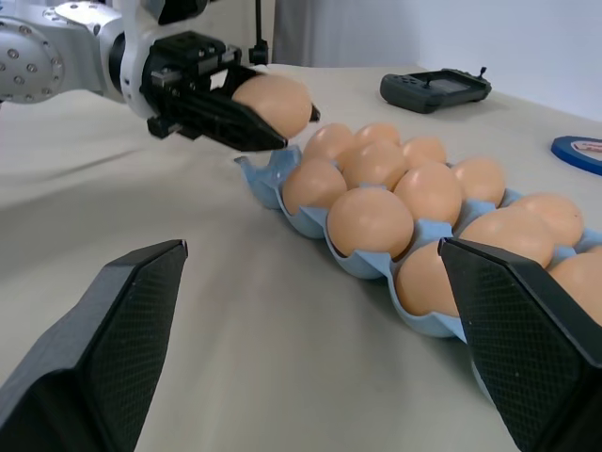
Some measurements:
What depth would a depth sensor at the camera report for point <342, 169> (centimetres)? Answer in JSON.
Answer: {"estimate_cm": 26.8}
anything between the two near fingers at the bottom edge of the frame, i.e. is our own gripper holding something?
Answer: No, the near gripper is open with nothing held between its fingers.
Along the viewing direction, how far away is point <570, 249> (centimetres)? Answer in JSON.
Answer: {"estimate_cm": 19.5}
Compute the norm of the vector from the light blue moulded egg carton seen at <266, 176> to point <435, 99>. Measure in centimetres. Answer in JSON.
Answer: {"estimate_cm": 38.0}
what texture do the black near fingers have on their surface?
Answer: a fine grid-like texture
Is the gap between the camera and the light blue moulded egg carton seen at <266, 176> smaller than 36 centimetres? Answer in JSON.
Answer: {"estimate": true}
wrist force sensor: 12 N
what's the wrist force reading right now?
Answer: The wrist force sensor reads 12 N.
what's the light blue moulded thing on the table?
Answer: an egg carton
